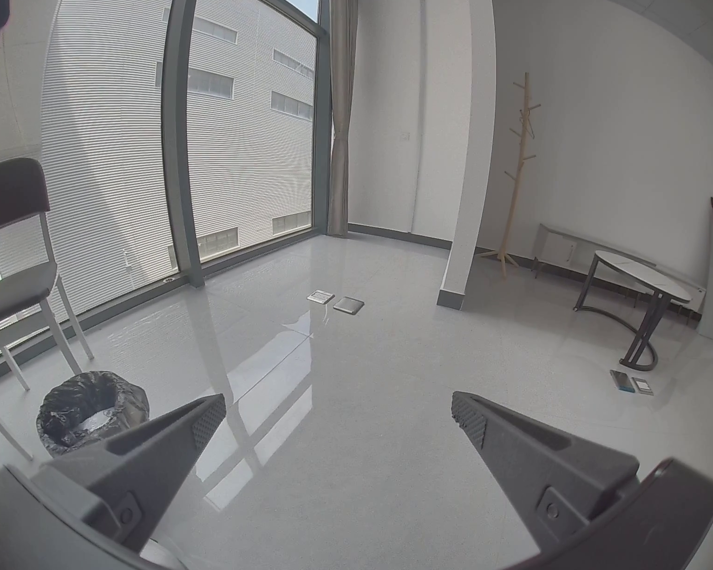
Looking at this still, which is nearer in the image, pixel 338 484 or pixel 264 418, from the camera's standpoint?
pixel 338 484

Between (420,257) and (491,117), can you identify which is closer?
(491,117)

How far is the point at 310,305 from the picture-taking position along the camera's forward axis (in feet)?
3.95

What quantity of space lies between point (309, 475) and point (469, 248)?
1.14 m

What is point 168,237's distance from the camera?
1137mm

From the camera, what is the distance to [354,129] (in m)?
2.24

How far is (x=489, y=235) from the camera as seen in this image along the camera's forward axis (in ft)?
7.02

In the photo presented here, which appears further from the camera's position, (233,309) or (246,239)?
(246,239)

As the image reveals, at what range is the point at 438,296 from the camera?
130.6cm

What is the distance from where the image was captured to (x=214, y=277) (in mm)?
1373

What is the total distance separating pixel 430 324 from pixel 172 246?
1.50 metres

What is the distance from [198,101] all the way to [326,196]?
148.3 centimetres

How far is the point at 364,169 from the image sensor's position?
7.839 feet

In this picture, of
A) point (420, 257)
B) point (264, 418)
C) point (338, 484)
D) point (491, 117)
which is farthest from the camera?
point (420, 257)

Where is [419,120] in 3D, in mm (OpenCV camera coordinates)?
(635, -1568, 1999)

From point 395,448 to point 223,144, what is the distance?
5.931ft

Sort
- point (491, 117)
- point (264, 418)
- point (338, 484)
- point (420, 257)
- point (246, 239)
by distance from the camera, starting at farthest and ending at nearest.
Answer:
1. point (420, 257)
2. point (246, 239)
3. point (491, 117)
4. point (264, 418)
5. point (338, 484)

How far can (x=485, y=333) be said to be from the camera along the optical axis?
1.08 metres

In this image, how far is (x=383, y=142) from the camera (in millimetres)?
2204

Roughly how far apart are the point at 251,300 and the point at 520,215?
2315mm

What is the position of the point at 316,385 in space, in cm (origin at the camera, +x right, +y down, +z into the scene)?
(-12.9, 33.0, 74.8)

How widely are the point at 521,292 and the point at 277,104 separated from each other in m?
2.36

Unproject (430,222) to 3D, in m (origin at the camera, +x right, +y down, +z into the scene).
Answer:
(0.763, -0.635, 2.368)
